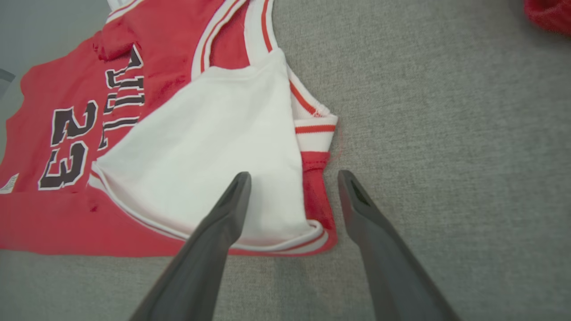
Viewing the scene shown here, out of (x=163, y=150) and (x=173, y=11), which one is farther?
(x=173, y=11)

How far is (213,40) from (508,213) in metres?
0.196

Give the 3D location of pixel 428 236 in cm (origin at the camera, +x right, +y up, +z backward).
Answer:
(6.2, -3.3, -9.3)

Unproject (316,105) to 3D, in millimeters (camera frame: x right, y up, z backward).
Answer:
(17, 29, -116)

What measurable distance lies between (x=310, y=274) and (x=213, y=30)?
17.6 centimetres

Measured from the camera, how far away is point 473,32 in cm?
10.6

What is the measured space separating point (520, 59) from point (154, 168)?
199 mm

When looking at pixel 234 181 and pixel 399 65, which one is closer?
pixel 234 181

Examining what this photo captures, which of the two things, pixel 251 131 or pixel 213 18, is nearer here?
pixel 251 131

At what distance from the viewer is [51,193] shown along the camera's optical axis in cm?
19.1

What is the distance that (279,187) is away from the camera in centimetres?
10.9

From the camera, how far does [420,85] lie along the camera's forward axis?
0.108m

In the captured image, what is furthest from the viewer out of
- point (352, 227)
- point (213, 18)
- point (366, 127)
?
point (213, 18)

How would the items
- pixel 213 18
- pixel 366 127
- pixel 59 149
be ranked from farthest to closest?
pixel 59 149, pixel 213 18, pixel 366 127

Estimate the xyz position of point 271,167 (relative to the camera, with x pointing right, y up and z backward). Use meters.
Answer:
(-0.007, -0.004, -0.113)

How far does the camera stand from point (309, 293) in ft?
0.346

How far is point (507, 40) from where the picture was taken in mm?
100

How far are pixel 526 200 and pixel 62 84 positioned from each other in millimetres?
405

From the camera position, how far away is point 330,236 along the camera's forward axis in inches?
4.09

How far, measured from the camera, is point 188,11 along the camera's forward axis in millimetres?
179

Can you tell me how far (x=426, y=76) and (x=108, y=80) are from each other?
10.34 inches

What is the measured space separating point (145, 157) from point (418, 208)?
0.489 ft

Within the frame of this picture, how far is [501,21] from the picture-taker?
0.337 feet
